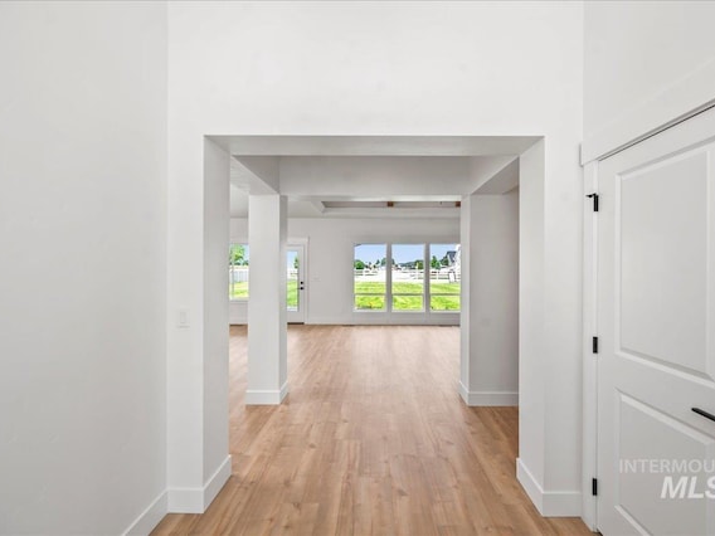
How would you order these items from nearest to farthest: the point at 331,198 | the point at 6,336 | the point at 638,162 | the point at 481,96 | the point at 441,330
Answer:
the point at 6,336 < the point at 638,162 < the point at 481,96 < the point at 331,198 < the point at 441,330

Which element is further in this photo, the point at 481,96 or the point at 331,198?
the point at 331,198

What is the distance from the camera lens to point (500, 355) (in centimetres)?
416

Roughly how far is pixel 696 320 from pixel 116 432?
8.52ft

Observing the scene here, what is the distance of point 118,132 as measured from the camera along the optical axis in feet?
6.30

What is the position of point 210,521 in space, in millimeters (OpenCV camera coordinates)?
(-836, 1456, 2220)

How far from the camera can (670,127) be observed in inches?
61.5

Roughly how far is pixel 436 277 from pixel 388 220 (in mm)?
1946

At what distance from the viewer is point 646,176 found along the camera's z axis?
170cm

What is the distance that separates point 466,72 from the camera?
7.39 ft

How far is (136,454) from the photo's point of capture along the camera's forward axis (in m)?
2.06

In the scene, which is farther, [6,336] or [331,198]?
[331,198]

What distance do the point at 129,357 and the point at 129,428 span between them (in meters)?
0.36

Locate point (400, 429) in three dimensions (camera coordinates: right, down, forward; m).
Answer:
(0.41, 1.48, 3.47)

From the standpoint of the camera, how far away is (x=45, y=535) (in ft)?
4.90

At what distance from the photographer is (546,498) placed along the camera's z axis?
2201 mm

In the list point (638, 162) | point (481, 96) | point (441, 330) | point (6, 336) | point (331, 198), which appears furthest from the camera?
point (441, 330)

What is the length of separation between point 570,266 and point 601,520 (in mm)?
1404

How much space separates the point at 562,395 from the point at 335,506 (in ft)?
5.00

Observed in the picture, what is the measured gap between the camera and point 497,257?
417cm

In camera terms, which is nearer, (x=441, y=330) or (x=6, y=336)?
(x=6, y=336)

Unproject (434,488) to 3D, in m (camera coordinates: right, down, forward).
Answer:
(0.52, 1.46, 2.50)

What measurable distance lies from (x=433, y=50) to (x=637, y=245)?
5.14ft
